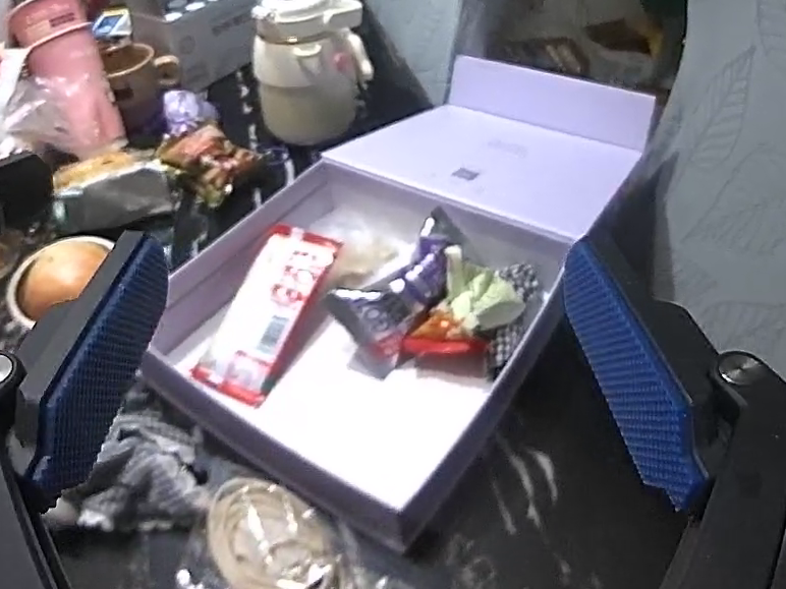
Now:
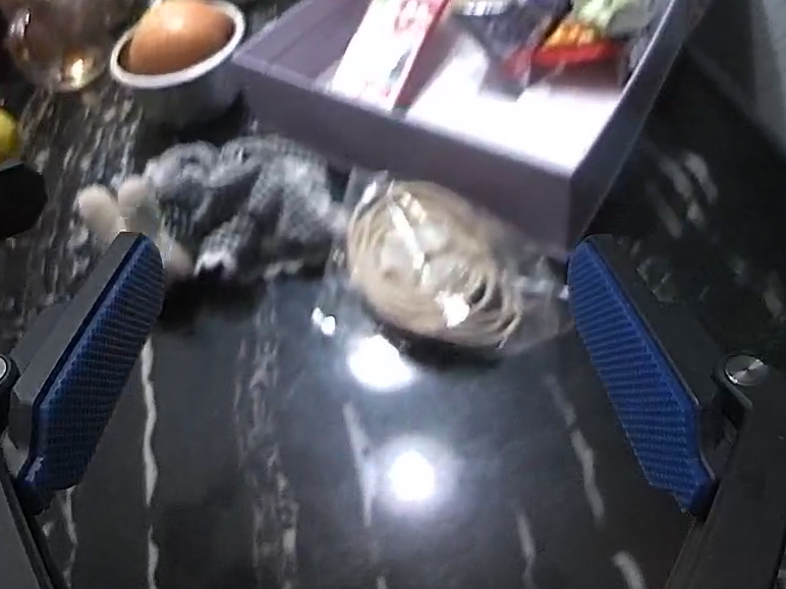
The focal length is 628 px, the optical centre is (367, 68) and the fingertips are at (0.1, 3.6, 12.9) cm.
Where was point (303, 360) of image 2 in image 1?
out of view
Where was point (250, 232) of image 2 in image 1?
[126, 499]
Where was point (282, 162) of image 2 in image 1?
[155, 441]
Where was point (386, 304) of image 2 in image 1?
[236, 582]
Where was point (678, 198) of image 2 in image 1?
[521, 496]
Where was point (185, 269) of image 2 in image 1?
[71, 519]
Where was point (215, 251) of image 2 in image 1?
[94, 513]
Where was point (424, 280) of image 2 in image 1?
[269, 567]
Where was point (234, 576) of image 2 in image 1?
out of view
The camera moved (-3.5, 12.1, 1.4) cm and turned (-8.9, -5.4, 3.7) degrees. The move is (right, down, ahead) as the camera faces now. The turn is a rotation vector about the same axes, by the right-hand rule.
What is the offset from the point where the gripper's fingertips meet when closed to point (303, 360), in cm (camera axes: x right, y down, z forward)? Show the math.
In image 1: out of view, so can't triangulate
Depth by eye ≈ 26.5 cm
Right of the camera ≈ -2.9 cm
Down from the camera ≈ 13.4 cm
Offset = (right, down, depth) - fingertips = (-2.9, 13.4, 26.5) - (0.1, 3.6, 12.9) = (-3.0, 9.8, 13.6) cm
Between the fingers? no
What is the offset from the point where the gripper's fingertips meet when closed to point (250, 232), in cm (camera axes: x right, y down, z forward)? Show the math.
In image 1: (126, 499)
Lens distortion: too large to triangulate
Depth by eye ≈ 29.8 cm
Right of the camera ≈ -5.7 cm
Down from the camera ≈ 8.1 cm
Offset = (right, down, depth) - fingertips = (-5.7, 8.1, 29.8) - (0.1, 3.6, 12.9) = (-5.8, 4.5, 16.9) cm
Between the fingers? no
